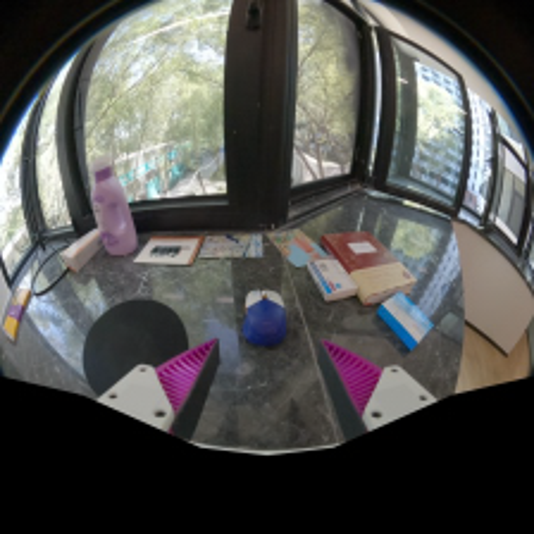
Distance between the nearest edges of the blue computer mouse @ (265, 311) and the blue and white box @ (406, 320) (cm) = 17.2 centimeters
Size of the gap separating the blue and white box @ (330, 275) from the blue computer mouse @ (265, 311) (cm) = 8.1 centimeters
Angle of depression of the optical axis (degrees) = 38°
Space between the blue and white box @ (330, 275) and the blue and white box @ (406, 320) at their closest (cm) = 5.6 centimeters
